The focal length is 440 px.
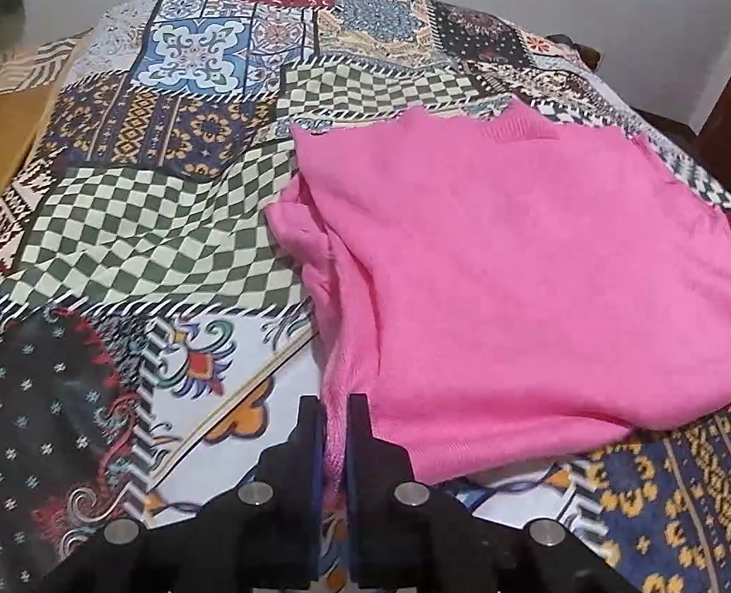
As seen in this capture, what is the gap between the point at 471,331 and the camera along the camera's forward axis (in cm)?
17.2

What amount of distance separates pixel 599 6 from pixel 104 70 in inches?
67.77

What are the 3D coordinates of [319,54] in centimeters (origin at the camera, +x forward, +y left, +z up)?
(43.8, 4.9, 27.5)

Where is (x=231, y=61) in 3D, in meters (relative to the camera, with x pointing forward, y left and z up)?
(0.433, 0.151, 0.274)

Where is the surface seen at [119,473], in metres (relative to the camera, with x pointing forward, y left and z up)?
(0.172, 0.117, -0.085)

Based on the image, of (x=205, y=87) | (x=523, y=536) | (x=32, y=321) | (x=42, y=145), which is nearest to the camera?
(x=523, y=536)

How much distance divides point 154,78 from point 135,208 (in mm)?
194

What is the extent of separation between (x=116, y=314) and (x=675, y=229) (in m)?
0.365

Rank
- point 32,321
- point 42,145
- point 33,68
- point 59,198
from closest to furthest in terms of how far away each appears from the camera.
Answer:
point 32,321, point 59,198, point 42,145, point 33,68

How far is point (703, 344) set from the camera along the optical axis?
191mm

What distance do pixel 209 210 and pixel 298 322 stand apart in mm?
175

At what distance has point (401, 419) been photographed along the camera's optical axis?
0.489ft

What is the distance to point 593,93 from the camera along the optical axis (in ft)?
1.647

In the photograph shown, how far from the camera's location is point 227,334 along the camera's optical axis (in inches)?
8.24

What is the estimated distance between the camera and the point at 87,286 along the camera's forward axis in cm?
22.9

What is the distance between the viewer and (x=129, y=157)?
33.8 cm

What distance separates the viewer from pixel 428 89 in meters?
0.413

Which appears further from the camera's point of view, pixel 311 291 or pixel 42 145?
pixel 42 145

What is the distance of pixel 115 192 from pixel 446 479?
0.333 m

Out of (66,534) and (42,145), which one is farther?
(42,145)

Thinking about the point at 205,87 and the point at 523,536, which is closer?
the point at 523,536

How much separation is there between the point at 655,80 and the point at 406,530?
7.540 feet

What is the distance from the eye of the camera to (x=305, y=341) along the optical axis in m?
0.207
